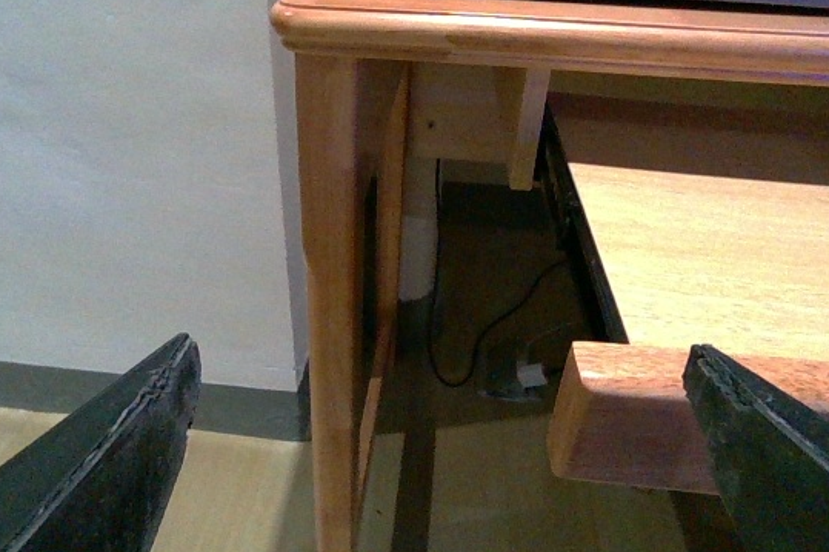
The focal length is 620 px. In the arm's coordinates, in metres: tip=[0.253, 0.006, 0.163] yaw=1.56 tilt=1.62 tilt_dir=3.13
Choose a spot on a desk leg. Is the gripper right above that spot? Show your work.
Desk leg: at (331, 174)
Going straight down, the gripper lands: below the image
Error right in the image ≈ -0.040 m
Error up in the image ≈ 0.274 m
Image right, in the arm's axes = (cos(yaw), sin(yaw)) = (cos(1.56), sin(1.56)) = (0.011, 1.000)
Image up, in the arm's axes = (-sin(yaw), cos(yaw)) = (-1.000, 0.011)
Move = error right * image right + error up * image up = -0.040 * (0.011, 1.000) + 0.274 * (-1.000, 0.011) = (-0.274, -0.037) m
Target = tip + move = (0.253, 0.006) + (-0.274, -0.037) = (-0.021, -0.031) m
Distance to move = sqrt((-0.274)^2 + (-0.037)^2) = 0.276 m
Lined up (within 0.02 m)? 0.276 >= 0.02, so no
